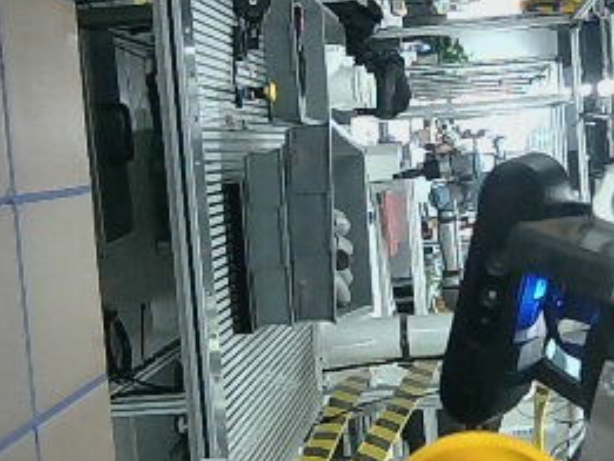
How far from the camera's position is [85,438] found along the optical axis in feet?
4.429

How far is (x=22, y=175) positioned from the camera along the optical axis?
1.215 m

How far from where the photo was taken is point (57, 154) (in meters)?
1.319

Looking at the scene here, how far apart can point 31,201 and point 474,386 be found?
3.155 feet

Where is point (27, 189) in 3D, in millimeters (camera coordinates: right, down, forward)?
(-304, -45, 1220)

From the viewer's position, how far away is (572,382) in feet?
1.075

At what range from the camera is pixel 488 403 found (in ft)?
1.125

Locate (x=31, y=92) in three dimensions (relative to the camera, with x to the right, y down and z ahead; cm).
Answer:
(-30.7, -15.5, 125.0)

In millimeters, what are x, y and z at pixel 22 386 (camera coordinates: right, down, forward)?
(-299, 165, 1184)

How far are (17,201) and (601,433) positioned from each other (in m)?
1.024

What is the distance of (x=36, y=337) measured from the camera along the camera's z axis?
1227 millimetres

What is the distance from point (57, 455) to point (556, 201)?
3.364 ft

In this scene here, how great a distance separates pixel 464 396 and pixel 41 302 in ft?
3.166

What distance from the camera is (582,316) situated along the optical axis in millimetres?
325

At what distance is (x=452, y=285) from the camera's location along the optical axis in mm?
392

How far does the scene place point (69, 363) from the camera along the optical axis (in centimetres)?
131.7
